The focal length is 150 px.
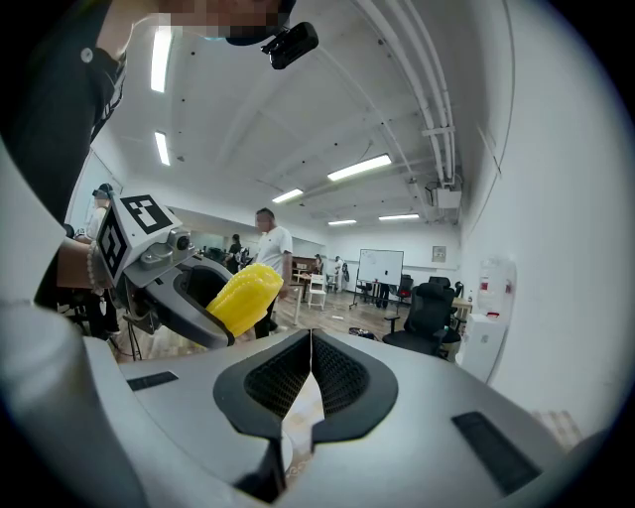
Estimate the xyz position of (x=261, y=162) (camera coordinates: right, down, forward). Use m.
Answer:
(-1.470, -2.403, 3.500)

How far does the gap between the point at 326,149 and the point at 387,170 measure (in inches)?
56.44

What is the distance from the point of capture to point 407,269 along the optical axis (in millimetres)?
4816

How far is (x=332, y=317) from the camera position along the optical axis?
10.113ft

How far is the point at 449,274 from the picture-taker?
12.706 feet

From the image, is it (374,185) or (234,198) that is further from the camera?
(234,198)

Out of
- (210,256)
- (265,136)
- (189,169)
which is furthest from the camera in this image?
(189,169)

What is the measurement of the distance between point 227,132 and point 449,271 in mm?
7219

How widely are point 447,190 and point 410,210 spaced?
2224mm

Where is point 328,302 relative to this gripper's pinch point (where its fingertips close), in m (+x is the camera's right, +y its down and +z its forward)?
(0.371, 1.435, 4.222)

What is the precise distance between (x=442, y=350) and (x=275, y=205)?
18.865 ft

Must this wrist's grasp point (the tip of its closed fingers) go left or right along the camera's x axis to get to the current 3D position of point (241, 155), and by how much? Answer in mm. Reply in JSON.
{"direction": "left", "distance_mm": 1949}

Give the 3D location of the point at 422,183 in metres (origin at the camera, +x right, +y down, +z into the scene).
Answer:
(2.539, -1.671, 2.976)

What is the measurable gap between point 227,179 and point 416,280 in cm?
721.8

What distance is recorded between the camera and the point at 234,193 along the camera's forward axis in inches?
171.88

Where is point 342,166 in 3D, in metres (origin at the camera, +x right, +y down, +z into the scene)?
(0.627, -2.075, 3.281)

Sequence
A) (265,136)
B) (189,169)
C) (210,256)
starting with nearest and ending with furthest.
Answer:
(210,256) < (265,136) < (189,169)

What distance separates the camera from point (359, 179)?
3.498 m

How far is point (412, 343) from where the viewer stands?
4.079 feet

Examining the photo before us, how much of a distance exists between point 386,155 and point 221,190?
470.0cm

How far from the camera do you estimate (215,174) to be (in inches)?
156.54

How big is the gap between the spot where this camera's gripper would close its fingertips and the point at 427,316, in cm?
195.8

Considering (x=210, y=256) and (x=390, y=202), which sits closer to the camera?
(x=210, y=256)

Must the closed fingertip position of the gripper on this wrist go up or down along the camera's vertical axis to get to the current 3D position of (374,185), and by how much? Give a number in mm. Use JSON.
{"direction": "up", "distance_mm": 1845}

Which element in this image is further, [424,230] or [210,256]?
[424,230]

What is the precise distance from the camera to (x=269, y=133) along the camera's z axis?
258.1 centimetres

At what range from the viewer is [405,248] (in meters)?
4.889
